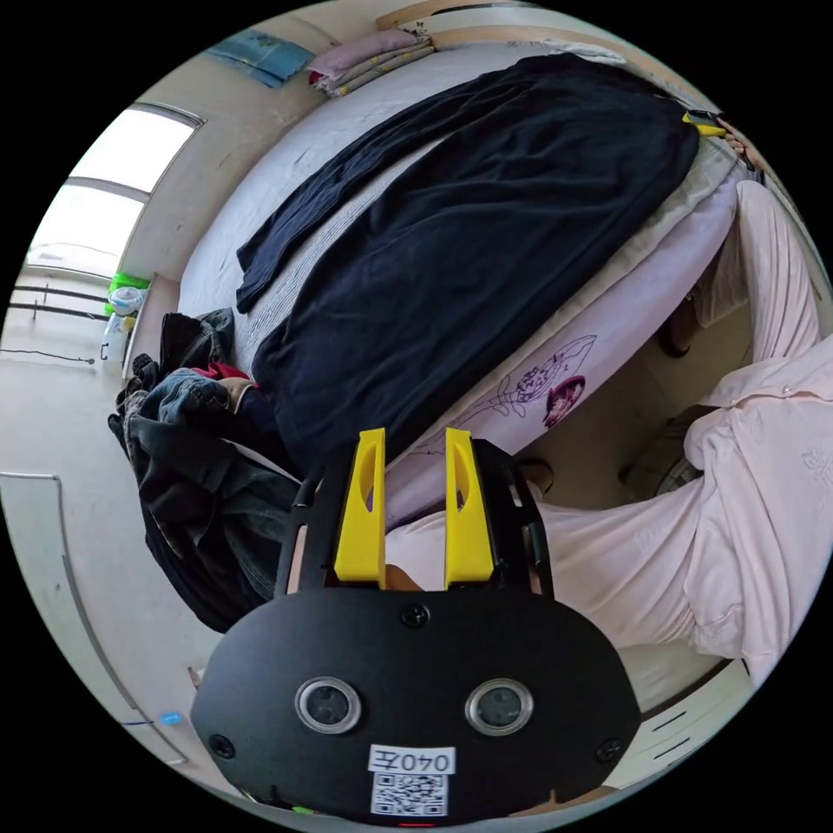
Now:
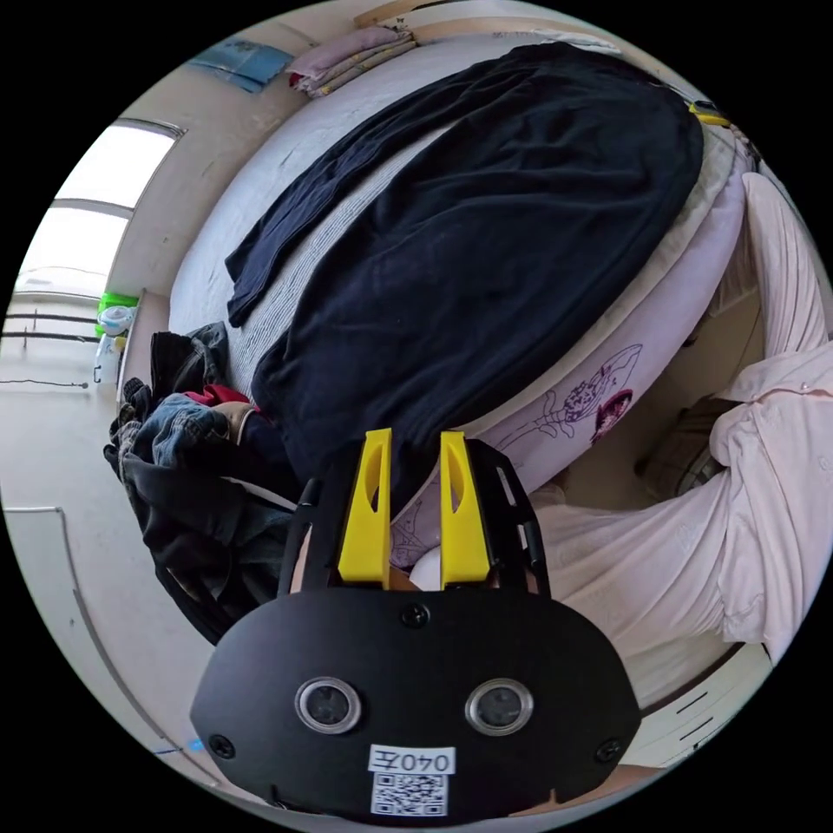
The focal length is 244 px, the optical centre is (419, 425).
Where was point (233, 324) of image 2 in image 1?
[241, 311]
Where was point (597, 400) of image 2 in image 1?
[548, 384]
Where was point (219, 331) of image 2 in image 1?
[227, 316]
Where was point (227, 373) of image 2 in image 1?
[232, 354]
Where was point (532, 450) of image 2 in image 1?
[484, 425]
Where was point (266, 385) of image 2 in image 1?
[265, 364]
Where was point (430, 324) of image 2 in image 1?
[405, 314]
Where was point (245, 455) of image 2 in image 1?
[241, 422]
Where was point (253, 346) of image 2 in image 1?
[257, 330]
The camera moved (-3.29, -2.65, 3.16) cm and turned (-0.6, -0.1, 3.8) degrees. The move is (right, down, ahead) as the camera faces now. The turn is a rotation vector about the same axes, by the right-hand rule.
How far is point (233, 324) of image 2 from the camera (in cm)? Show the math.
In image 1: (241, 311)
Lens distortion: too large to triangulate
Estimated depth ≈ 37.8 cm
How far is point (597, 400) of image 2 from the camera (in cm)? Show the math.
In image 1: (548, 384)
Lens distortion: too large to triangulate
Estimated depth ≈ 17.4 cm
